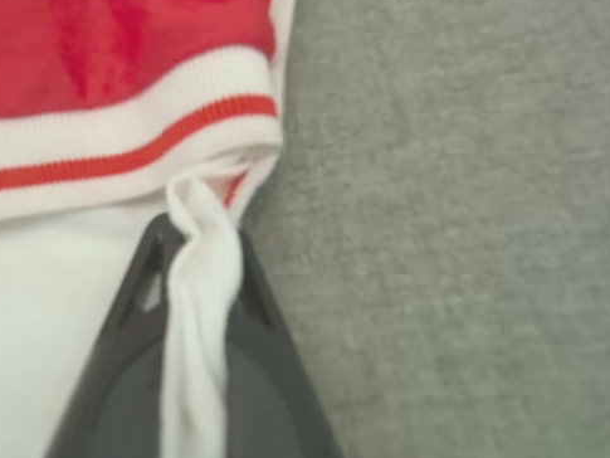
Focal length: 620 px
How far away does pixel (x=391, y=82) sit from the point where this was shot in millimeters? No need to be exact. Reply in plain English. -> Estimated at 108 mm.
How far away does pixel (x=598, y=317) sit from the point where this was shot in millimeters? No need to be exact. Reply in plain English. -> Looks like 91 mm.
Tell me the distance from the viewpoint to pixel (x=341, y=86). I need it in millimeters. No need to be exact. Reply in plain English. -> The depth is 108 mm.
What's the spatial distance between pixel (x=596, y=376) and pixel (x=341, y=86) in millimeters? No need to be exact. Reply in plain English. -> Roughly 57 mm in a straight line.
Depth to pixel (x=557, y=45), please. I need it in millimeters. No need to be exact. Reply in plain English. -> About 113 mm from the camera.
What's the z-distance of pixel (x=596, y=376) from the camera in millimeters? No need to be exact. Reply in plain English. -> I'd say 88 mm.
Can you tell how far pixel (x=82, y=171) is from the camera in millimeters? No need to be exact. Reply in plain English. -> Close to 94 mm.
